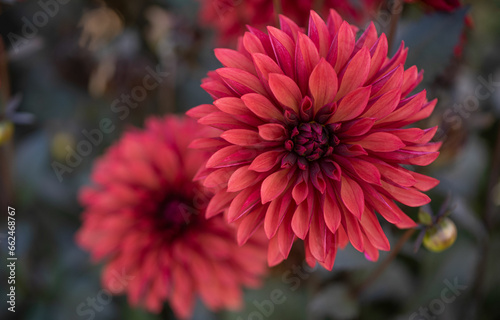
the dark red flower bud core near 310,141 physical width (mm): 17
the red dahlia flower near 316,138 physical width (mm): 94
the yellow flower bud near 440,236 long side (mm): 16
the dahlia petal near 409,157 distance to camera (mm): 214
